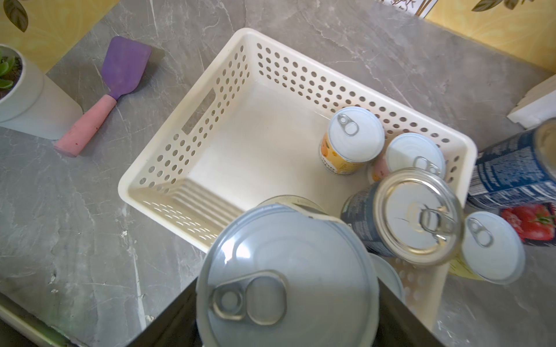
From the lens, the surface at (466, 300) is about 10.6 in away.
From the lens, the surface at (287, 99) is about 13.3 in away.
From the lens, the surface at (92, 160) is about 11.8 in away.
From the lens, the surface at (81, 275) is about 10.2 in away.
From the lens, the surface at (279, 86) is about 13.0 in away.
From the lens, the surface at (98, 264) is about 10.3 in away.
